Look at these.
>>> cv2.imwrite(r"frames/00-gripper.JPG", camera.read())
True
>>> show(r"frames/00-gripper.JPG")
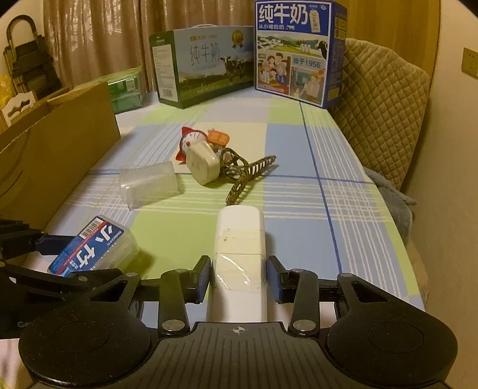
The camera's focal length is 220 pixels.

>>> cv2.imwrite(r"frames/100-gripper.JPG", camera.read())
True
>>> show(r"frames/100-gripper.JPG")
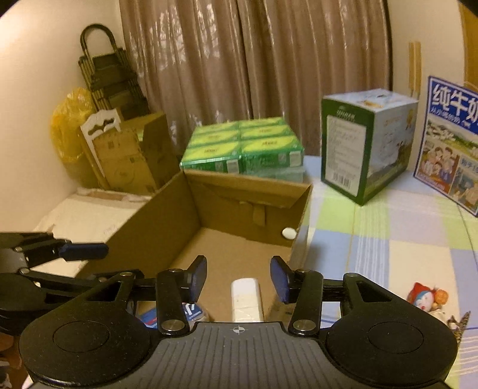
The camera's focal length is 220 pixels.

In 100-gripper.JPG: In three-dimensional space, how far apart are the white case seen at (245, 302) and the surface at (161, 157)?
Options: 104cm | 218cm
104cm

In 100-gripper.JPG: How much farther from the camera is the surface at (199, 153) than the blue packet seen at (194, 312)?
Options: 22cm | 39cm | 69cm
22cm

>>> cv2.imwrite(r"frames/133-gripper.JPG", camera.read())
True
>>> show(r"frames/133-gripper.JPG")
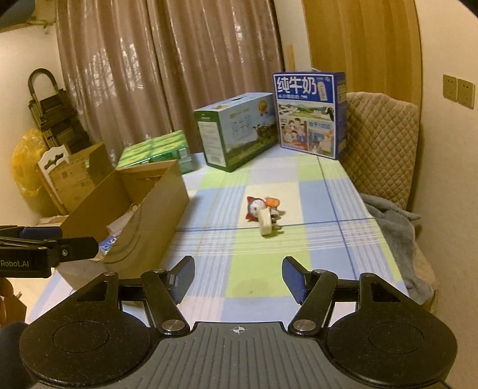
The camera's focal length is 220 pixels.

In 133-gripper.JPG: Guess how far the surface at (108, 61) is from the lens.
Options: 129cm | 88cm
129cm

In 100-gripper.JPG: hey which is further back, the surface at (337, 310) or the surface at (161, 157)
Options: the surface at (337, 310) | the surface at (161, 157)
the surface at (161, 157)

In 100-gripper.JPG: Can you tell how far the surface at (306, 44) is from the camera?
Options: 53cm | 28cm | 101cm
101cm

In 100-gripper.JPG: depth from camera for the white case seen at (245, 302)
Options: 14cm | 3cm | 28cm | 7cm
28cm

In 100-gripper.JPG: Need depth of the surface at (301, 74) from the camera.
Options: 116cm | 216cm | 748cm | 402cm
116cm

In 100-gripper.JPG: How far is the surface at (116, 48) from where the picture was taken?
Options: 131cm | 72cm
131cm

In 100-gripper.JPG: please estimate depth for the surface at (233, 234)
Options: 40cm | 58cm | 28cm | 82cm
40cm

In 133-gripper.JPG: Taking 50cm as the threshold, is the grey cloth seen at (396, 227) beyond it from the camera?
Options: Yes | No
Yes

